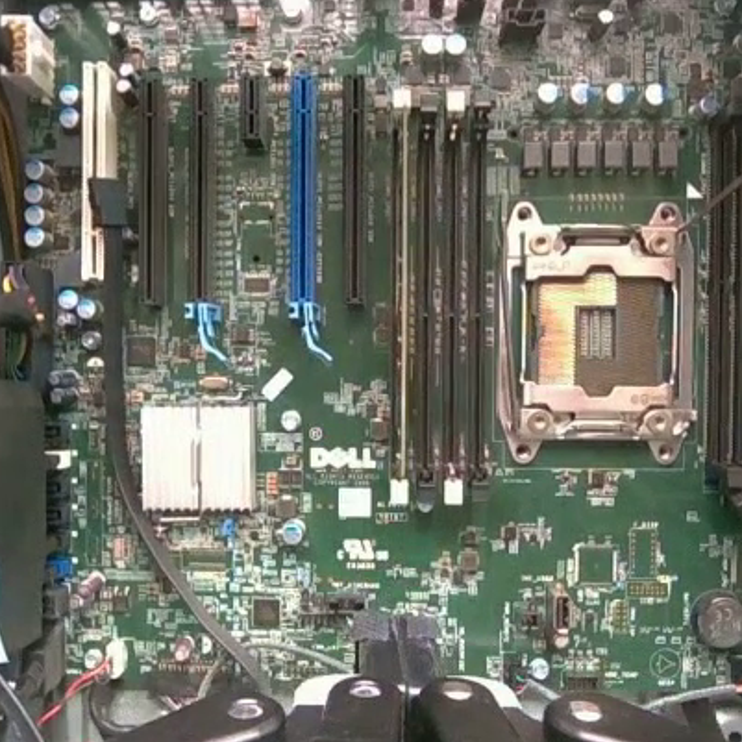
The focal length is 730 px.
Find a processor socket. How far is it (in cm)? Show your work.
Location: (598, 321)
Opposite edges: (596, 438), (598, 224)
Apparent size = √((598 - 596)² + (438 - 224)²) = 214 px
True size ≈ 8.4 cm
Depth = focal length · true size / apparent size = 730 · 8.4 / 214 = 28.7 cm
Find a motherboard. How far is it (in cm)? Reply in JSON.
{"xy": [459, 371], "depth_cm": 29.0}
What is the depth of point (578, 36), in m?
0.288
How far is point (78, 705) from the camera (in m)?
0.303
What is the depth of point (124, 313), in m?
0.299
